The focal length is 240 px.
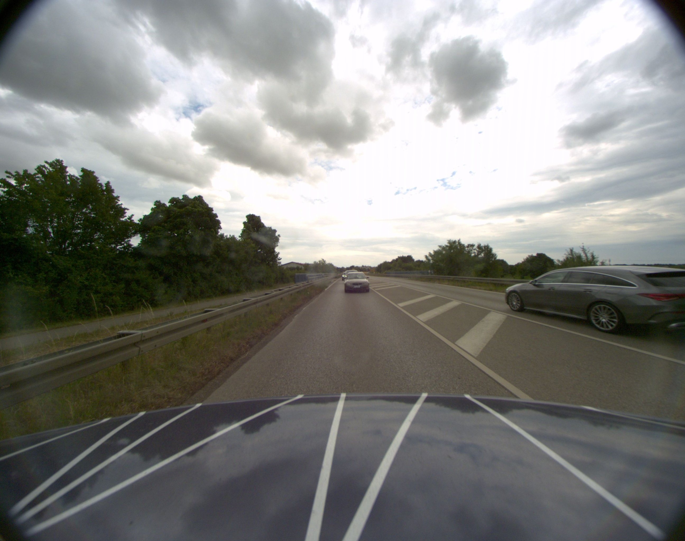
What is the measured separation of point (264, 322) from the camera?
23.8 ft

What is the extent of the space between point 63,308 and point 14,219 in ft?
13.8

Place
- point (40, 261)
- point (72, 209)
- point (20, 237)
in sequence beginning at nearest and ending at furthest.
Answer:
point (20, 237)
point (40, 261)
point (72, 209)

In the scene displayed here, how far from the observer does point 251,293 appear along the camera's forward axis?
18985mm

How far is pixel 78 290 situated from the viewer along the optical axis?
1107cm

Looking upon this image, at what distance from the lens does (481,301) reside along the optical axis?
11.2 meters

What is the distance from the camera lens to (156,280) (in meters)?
14.5

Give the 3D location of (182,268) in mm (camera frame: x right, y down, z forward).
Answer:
(-10683, -323, 15959)

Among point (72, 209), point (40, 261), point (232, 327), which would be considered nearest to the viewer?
point (232, 327)

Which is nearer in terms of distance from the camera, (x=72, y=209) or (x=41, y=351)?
(x=41, y=351)

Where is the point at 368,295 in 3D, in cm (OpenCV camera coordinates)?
(158, 146, 1534)

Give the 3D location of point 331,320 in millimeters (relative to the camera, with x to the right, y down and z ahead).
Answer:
(-410, 1583, 8032)

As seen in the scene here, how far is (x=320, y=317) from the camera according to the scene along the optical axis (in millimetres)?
8643

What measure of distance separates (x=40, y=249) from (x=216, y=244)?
9.34 metres

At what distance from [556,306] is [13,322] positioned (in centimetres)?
1819

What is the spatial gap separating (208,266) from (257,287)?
449 centimetres

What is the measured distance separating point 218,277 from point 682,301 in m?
20.2

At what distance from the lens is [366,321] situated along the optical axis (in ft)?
25.3

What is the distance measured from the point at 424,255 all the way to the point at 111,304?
1239 inches

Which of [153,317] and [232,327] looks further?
[153,317]

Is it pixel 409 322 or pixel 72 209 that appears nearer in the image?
pixel 409 322

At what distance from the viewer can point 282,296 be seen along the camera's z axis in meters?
10.3

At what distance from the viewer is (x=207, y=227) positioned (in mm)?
16352
